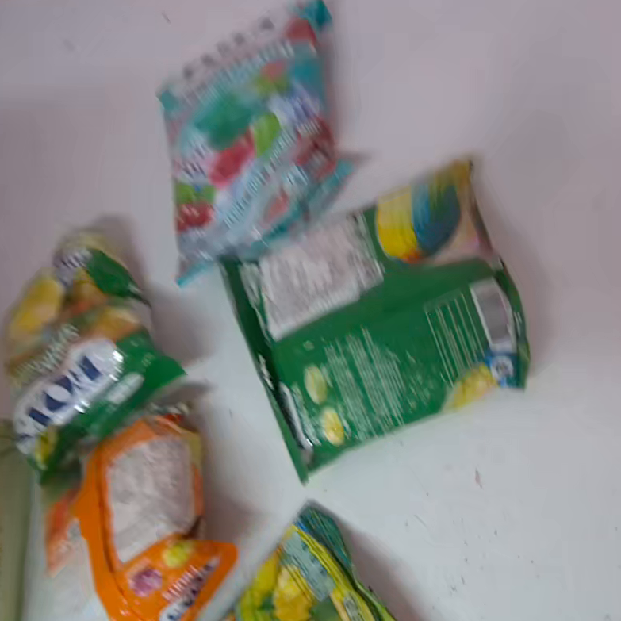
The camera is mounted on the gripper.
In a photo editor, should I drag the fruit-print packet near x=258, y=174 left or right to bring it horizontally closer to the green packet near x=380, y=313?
Right
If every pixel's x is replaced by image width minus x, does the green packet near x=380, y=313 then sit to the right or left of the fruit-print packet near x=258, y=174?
Left
